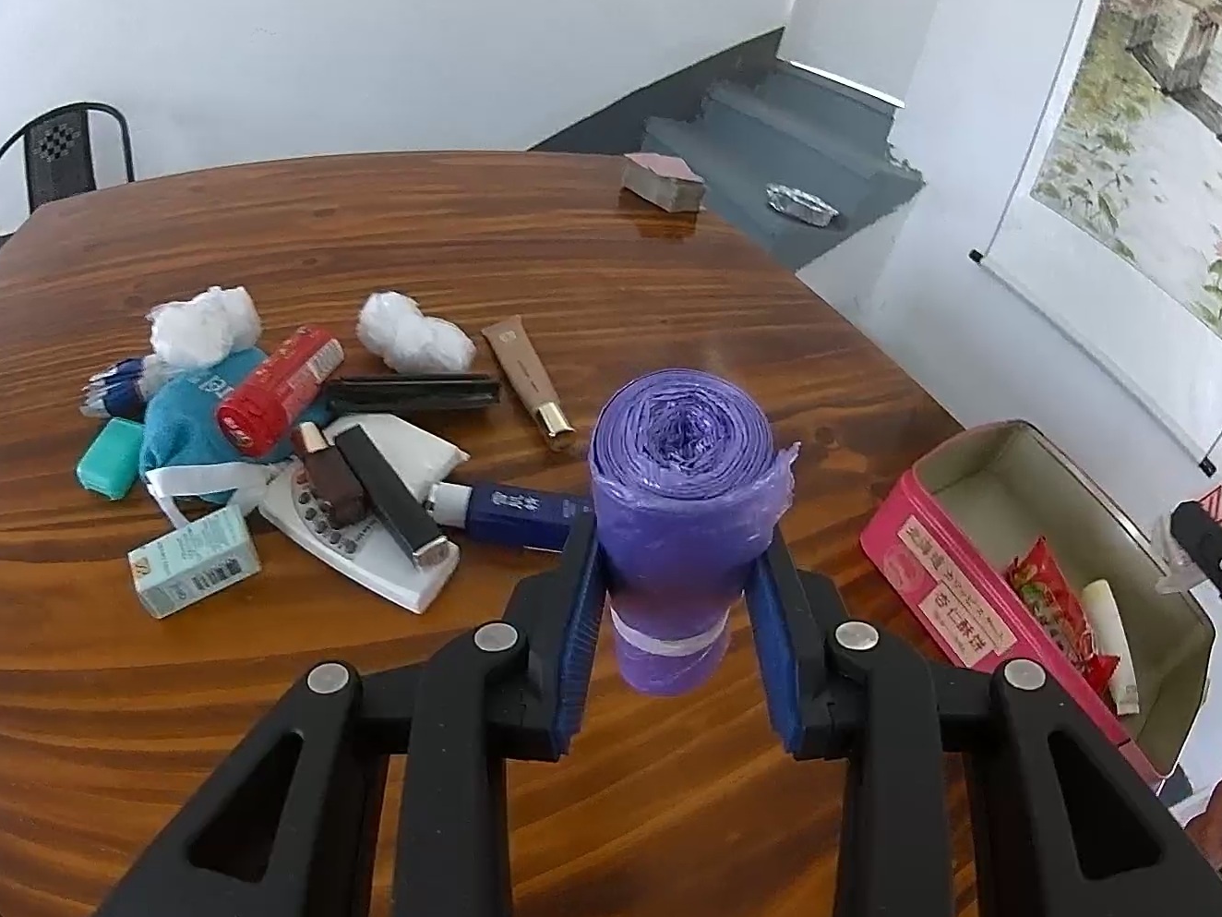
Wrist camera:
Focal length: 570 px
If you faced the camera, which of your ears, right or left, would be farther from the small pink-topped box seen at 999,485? Right.
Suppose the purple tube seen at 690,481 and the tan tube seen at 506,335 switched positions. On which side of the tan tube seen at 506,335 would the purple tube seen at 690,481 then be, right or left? Left.
